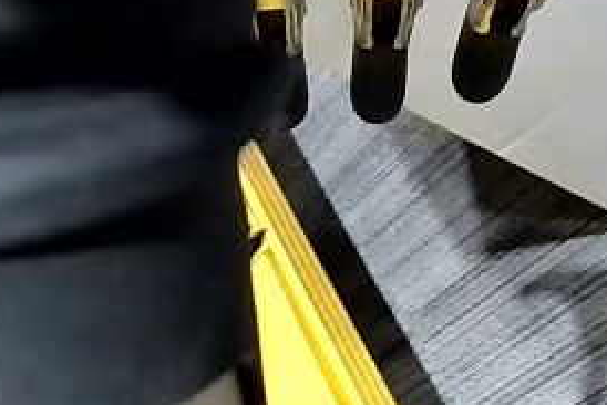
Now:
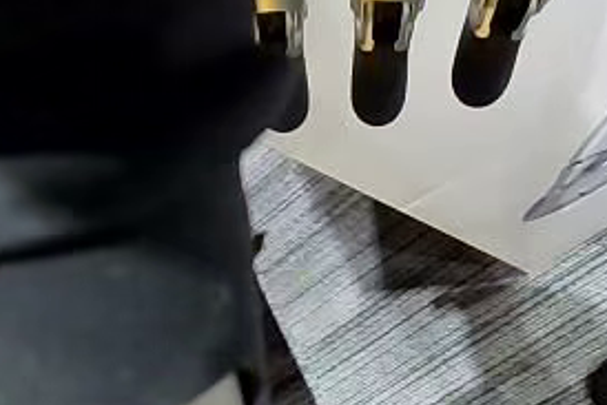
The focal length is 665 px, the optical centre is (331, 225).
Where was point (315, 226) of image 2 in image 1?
[413, 195]
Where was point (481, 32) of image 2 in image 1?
on the gripper
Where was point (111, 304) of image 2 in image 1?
on the gripper
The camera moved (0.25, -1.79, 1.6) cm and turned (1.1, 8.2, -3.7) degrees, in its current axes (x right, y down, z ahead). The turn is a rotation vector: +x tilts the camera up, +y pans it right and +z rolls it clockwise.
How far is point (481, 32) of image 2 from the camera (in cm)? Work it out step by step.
In image 1: it moves with the camera, so can't triangulate
Estimated depth: about 14.3 cm
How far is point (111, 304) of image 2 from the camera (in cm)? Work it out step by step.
In image 1: it moves with the camera, so can't triangulate
Estimated depth: about 6.1 cm
